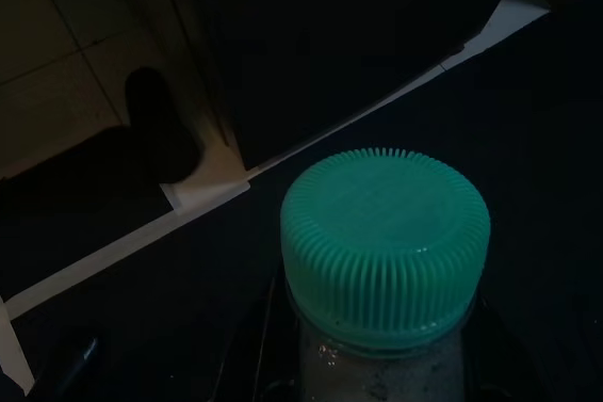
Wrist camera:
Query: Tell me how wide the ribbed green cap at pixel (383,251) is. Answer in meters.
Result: about 0.032 m
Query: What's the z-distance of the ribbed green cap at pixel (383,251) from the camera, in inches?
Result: about 2.4 in
